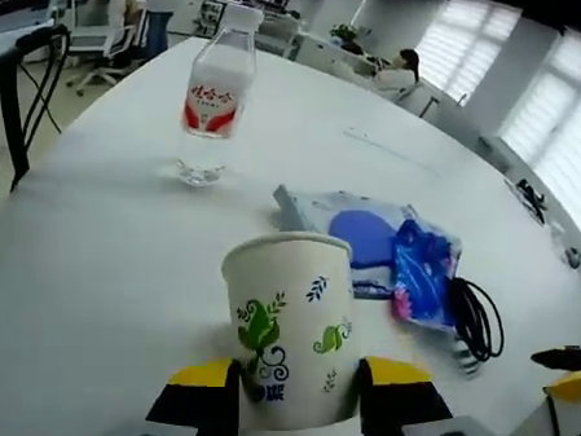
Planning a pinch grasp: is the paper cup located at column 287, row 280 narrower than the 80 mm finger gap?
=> yep
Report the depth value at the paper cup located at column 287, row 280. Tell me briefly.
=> 107 mm, roughly.
